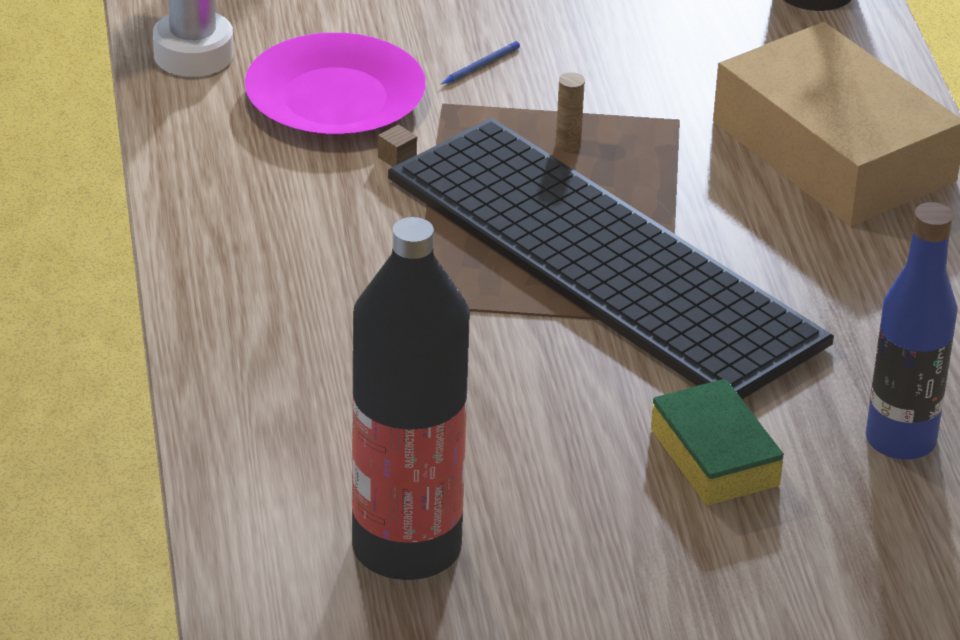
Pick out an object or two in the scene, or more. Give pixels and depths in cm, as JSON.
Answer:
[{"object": "pen", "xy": [482, 62], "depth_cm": 303.6}, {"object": "sponge", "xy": [716, 441], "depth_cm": 255.6}]

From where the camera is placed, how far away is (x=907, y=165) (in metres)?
2.85

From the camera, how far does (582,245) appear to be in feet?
9.14

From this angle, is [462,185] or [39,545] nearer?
[462,185]

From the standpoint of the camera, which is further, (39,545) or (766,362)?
(39,545)

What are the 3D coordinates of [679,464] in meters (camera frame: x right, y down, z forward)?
(0.164, 0.119, 2.577)

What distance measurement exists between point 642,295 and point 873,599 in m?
0.40

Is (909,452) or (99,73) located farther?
(99,73)

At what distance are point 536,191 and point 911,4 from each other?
2151 millimetres

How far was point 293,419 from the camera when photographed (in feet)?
8.59

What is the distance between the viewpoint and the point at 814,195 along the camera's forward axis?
9.455ft

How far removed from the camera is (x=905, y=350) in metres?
2.53

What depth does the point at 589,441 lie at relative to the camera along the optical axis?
2606 millimetres

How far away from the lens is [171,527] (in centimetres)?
250.7

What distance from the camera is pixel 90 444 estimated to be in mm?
3994

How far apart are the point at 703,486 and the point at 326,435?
317 millimetres

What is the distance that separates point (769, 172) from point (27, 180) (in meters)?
1.78

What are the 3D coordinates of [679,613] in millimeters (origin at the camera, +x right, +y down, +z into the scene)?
(156, 229, 2446)
